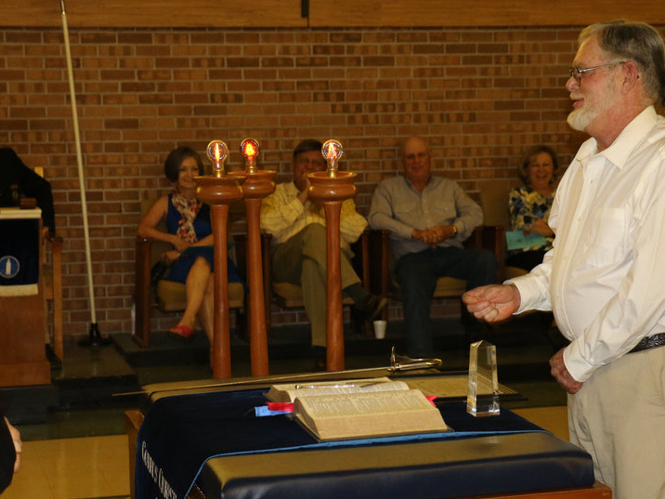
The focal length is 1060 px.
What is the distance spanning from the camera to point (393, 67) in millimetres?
7754

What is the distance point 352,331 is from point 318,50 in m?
2.03

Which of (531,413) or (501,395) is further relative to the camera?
(531,413)

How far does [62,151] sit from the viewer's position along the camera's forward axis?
724 centimetres

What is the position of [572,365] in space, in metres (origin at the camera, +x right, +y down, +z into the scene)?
(0.58, 0.28, 2.54)

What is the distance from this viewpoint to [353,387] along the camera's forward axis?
2.48m

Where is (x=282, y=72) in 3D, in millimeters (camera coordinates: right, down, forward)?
(-354, -1262, 7581)

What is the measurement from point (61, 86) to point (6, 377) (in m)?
2.24

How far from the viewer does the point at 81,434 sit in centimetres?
547

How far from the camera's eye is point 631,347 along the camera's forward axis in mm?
2482

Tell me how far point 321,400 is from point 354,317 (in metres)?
4.85

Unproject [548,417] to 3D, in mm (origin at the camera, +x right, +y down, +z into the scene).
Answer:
(1138, 886, 5584)

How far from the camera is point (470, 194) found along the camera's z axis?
7.90 m

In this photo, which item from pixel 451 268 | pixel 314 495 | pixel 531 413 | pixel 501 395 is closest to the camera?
pixel 314 495

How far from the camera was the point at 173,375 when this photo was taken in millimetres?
6482

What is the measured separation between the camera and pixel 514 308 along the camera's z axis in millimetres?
2908

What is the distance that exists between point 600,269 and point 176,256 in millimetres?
4390

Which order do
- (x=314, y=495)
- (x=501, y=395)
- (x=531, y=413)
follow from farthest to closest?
1. (x=531, y=413)
2. (x=501, y=395)
3. (x=314, y=495)

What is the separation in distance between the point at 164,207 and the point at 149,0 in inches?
58.2

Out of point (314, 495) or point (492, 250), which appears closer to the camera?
point (314, 495)

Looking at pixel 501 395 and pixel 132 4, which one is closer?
pixel 501 395

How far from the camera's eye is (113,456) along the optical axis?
5.04m

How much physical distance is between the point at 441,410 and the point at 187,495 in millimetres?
682
